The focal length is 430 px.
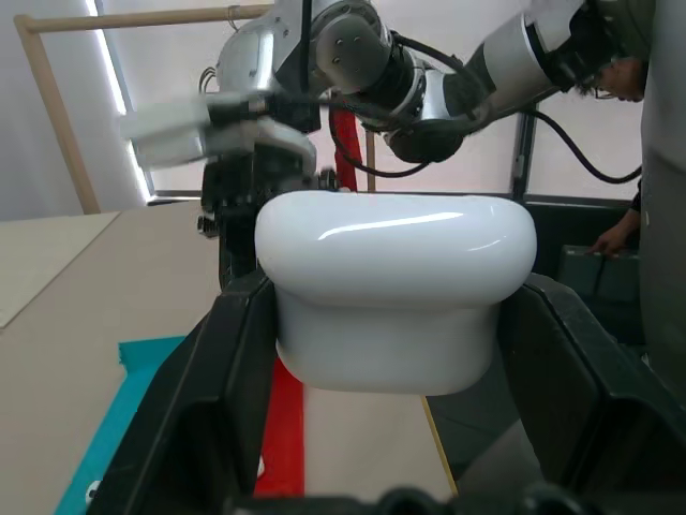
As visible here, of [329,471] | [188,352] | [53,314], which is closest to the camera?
[188,352]

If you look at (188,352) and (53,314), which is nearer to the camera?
(188,352)

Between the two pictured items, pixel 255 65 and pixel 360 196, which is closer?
pixel 360 196

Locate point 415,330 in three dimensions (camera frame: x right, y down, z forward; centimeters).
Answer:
(1.5, 1.5, 8.8)

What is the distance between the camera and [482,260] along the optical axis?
0.245 feet

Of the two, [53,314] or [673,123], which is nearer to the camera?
[673,123]

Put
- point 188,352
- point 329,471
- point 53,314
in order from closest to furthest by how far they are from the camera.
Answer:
point 188,352, point 329,471, point 53,314

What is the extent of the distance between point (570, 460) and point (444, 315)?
33mm

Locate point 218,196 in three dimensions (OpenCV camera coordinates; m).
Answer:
(-0.070, -0.035, 0.235)

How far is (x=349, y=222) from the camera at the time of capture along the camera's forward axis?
78 mm

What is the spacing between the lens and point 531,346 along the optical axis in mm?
78

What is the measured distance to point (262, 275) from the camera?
0.094m

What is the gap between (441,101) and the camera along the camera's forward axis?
33.8 centimetres

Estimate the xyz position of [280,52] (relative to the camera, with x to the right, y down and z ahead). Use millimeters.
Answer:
(-39, -130, 263)

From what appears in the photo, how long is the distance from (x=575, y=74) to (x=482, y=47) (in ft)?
0.257

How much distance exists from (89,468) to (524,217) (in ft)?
1.034

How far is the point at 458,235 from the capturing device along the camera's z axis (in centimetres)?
7.6

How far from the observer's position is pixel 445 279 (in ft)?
0.251

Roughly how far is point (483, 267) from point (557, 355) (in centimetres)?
1.9

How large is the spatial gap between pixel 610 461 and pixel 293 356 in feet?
0.200

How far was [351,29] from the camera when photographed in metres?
0.270

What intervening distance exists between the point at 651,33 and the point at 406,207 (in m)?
0.306

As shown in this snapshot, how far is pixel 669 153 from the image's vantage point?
27.4 centimetres
